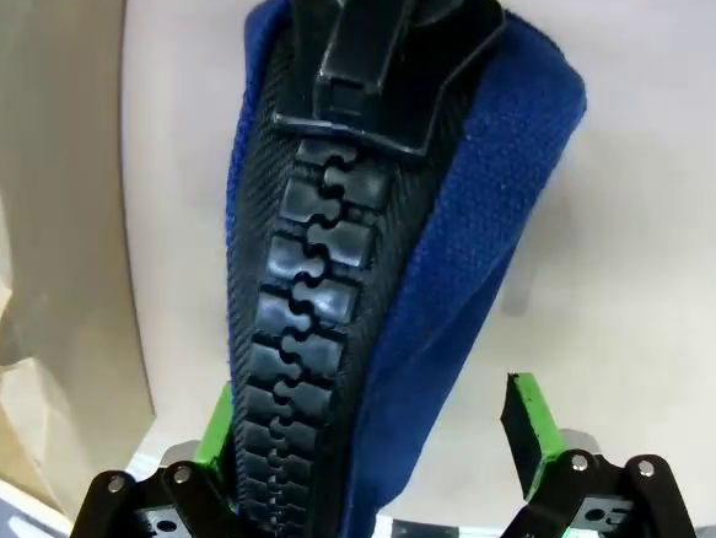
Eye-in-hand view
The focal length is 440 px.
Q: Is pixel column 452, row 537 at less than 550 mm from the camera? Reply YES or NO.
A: YES
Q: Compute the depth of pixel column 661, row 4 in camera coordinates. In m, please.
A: 0.098 m, roughly.
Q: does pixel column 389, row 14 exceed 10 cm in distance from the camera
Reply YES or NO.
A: NO
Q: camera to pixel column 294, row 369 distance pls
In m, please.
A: Close to 0.072 m.
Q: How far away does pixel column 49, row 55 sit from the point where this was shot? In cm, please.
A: Roughly 8.9 cm from the viewpoint.
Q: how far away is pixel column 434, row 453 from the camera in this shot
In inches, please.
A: That's 7.8 in.
